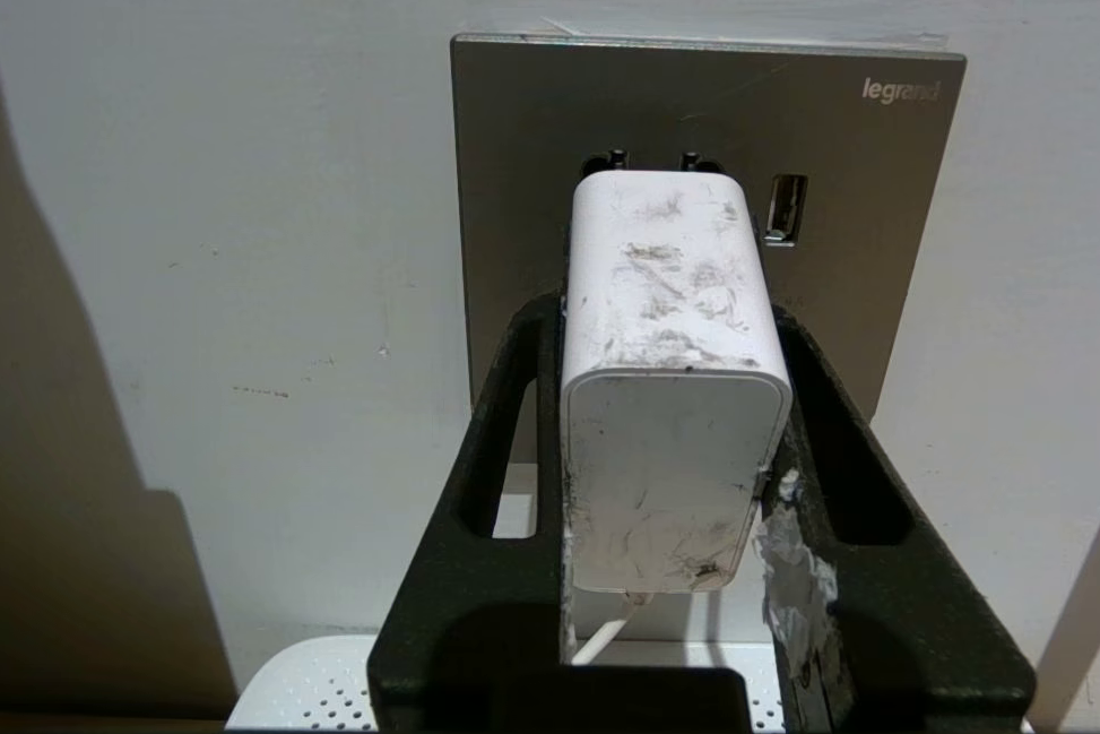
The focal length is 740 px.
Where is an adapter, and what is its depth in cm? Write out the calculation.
Position in the image: (673, 387)
Edge pixels: (560, 397), (791, 397)
Apparent size = 791 - 560 = 231 px
True size ≈ 3.0 cm
Depth = focal length × true size / apparent size = 740 × 3.0 / 231 = 9.6 cm
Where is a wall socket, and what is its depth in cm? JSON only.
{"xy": [860, 218], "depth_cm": 14.1}
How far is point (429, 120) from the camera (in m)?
0.14
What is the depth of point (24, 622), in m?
0.23
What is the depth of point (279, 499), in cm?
19.5
